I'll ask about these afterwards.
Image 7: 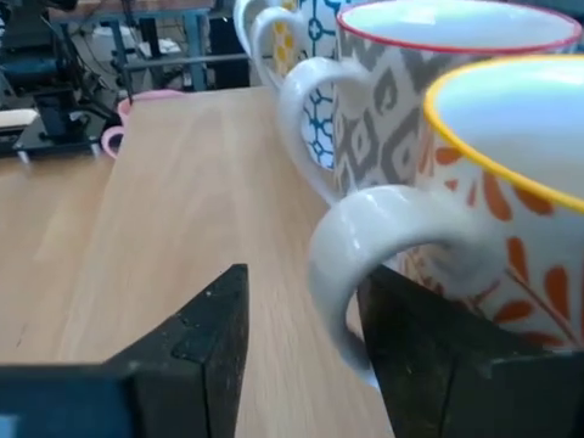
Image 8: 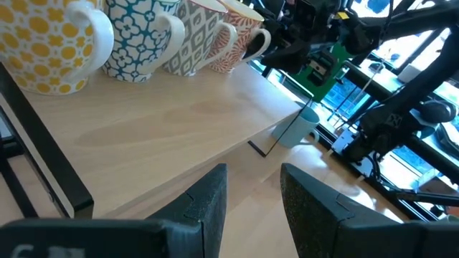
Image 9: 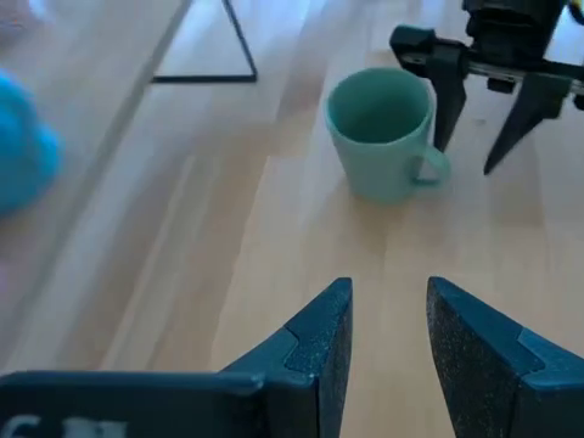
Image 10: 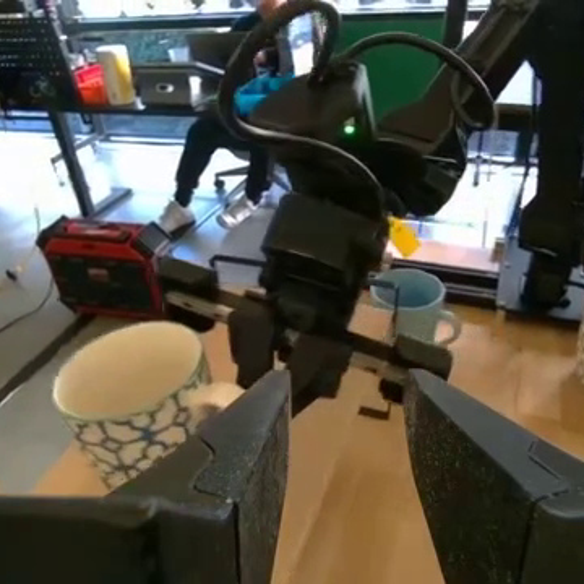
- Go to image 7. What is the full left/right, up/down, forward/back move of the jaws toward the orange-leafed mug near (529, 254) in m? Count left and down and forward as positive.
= [-0.036, -0.026, -0.034]
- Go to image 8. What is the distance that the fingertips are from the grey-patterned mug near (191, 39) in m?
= 0.248
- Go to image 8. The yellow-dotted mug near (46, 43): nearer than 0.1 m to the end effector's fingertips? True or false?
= false
